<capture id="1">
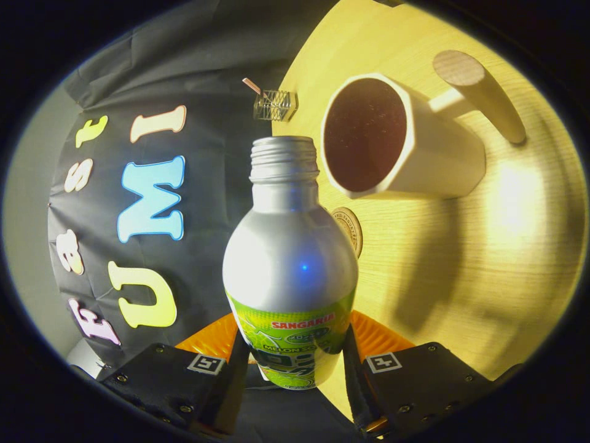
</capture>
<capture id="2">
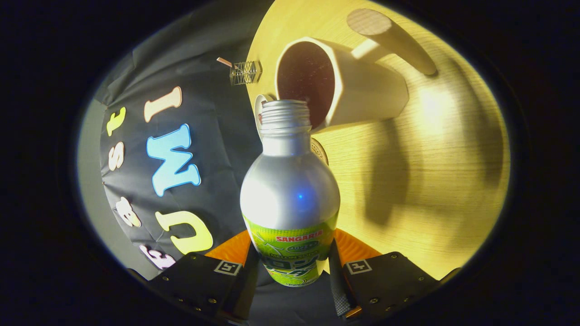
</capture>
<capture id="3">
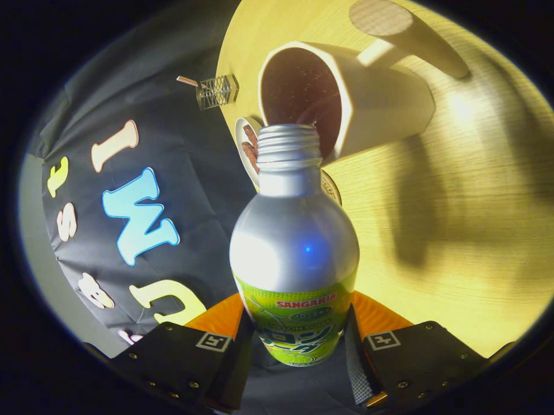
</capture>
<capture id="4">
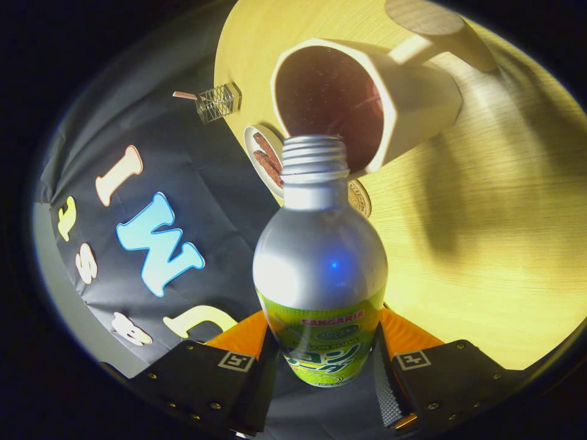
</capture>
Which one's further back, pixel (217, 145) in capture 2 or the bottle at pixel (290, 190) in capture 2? pixel (217, 145) in capture 2
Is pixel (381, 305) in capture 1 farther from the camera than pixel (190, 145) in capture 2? No
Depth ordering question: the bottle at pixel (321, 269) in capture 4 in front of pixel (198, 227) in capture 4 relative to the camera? Yes
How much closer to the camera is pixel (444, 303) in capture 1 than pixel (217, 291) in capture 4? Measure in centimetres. 47.4
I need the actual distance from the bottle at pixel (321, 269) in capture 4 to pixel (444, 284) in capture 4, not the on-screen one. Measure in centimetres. 26.0
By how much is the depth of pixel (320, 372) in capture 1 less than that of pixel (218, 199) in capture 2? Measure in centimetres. 49.1
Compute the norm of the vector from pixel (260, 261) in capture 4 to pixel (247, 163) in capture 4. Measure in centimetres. 65.7
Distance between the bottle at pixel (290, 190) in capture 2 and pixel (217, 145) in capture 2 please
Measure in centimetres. 65.2
